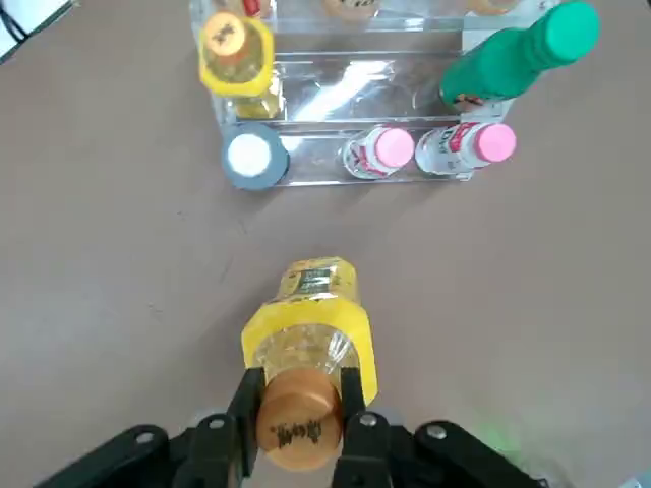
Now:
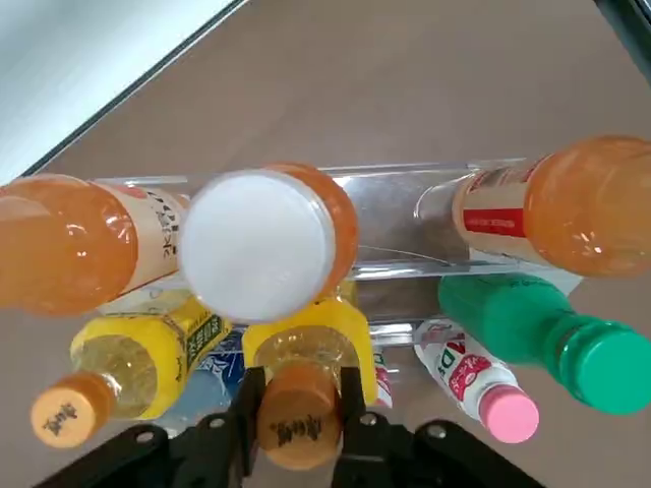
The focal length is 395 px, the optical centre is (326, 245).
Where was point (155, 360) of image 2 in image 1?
[263, 39]
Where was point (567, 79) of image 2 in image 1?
out of view
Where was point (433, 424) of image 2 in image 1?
on the gripper
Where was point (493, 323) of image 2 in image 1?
[488, 58]
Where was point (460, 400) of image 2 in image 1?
[457, 151]
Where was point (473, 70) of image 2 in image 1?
out of view
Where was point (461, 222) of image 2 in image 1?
out of view
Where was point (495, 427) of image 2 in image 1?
[484, 148]
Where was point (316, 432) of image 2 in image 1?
moved
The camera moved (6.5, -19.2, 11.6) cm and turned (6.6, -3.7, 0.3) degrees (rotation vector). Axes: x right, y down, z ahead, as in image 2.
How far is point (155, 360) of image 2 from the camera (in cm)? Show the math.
In image 1: (263, 39)
Lens distortion: small
With the camera's turn undone = (263, 39) rotated by (-6.6, 3.7, -0.3) degrees = (291, 95)
Parallax in y = 95 - 360 = -265 px
Pixels from centre = 95 - 245 = -150 px
Depth = (focal length × move down - pixels from centre × move ahead) / parallax = (395 × (-19.2) - (-150) × 11.6) / (-265) = (-7584 - (-1740)) / (-265) = -5844 / (-265) = 22.1 cm
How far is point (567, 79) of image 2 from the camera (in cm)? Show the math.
In image 1: out of view, so can't triangulate
Depth by eye ≈ 46.5 cm
